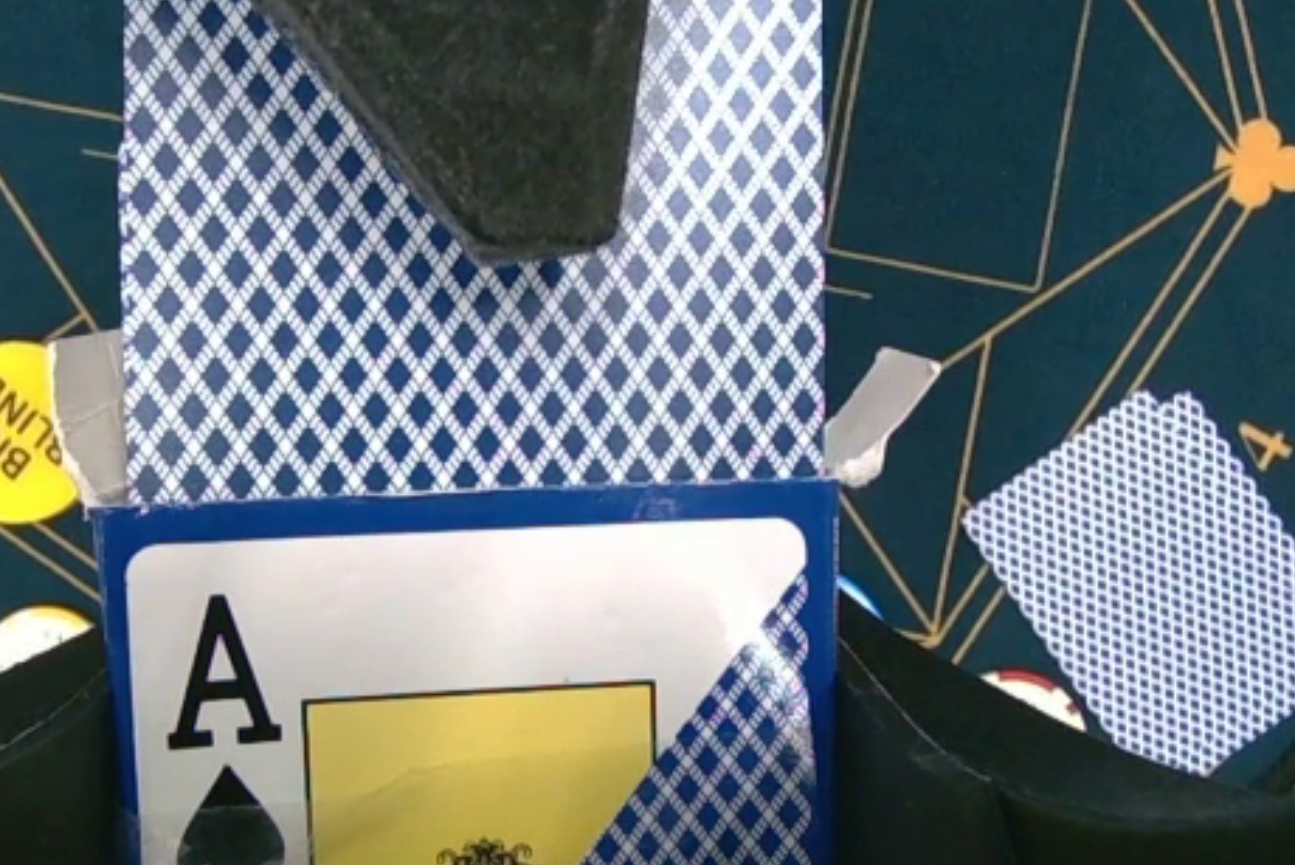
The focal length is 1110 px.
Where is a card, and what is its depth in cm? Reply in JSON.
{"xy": [406, 714], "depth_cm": 9.6}
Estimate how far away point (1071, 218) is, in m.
0.301
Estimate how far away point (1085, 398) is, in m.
0.299
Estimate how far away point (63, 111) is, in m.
0.311
